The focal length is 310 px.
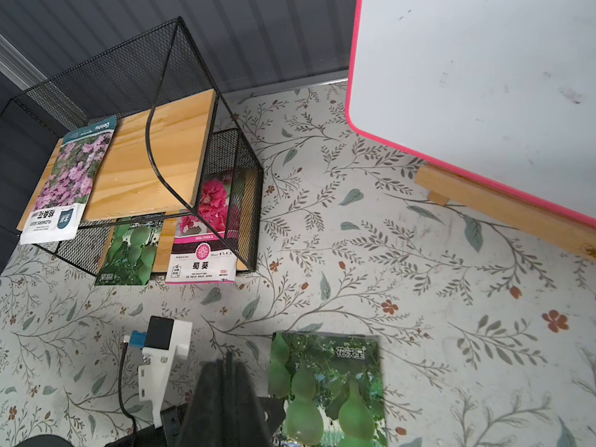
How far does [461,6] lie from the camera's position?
0.948ft

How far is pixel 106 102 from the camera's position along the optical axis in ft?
2.37

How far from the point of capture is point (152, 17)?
0.51 metres

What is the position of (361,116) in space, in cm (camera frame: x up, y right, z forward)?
(12.4, 7.3, 40.5)

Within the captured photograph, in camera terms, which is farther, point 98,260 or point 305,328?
point 98,260

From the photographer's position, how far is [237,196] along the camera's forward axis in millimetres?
452

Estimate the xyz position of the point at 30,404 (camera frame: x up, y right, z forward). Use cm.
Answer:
(-26.6, -41.6, 42.6)

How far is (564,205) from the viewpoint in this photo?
32.3 centimetres

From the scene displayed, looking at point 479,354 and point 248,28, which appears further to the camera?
point 248,28

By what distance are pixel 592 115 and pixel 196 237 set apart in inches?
16.41

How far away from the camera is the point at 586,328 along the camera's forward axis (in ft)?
1.09

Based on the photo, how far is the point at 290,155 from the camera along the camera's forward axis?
497 millimetres

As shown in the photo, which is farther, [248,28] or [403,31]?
[248,28]

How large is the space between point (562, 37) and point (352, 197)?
22.9 cm

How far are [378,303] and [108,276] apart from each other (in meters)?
0.40

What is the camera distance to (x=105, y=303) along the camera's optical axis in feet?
1.55

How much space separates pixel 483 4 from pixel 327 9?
10.63 inches

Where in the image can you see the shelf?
(152, 154)
